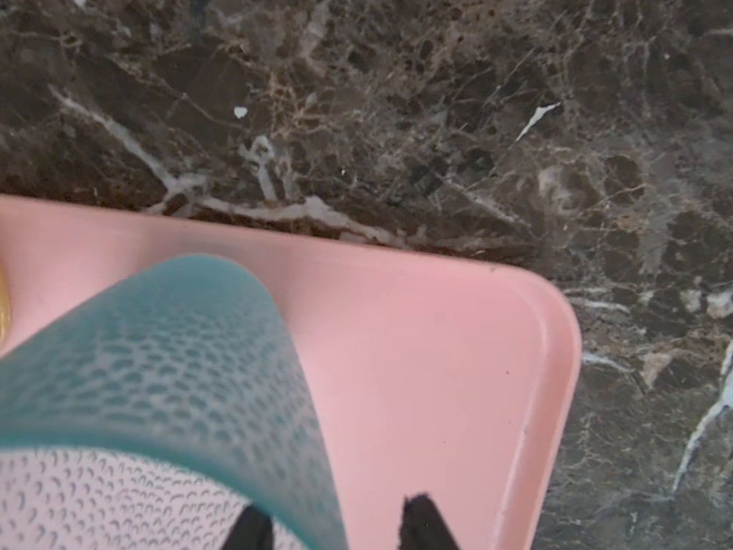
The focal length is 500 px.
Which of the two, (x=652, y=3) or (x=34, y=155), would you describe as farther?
(x=652, y=3)

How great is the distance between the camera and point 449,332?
187 millimetres

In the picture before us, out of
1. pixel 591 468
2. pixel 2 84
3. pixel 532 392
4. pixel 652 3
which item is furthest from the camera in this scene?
pixel 591 468

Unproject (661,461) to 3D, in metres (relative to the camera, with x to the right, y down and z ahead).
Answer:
(0.127, 0.075, 0.227)

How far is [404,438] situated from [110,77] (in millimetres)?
157

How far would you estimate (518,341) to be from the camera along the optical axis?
0.193m

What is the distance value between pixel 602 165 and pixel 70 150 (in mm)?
182

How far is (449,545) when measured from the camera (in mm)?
82

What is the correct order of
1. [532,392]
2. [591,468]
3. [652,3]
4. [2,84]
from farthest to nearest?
[591,468]
[532,392]
[652,3]
[2,84]

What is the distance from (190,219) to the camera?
161 millimetres

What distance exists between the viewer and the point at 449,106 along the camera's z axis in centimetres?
16.7

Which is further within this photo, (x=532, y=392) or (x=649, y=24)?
(x=532, y=392)

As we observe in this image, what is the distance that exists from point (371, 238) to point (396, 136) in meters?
0.034

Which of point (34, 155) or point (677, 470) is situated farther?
point (677, 470)

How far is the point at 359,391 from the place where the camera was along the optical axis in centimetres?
18.8

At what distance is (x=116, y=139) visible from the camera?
0.152m

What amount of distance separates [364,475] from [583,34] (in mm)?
170

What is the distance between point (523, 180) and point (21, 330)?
17.9cm

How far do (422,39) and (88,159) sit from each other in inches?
4.49

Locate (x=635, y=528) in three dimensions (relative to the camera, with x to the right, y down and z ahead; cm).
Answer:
(12.0, 10.5, 23.6)

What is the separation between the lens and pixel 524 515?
20.7cm

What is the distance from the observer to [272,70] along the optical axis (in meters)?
0.154

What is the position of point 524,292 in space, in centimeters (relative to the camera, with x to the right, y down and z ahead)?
(5.6, 0.5, 18.3)
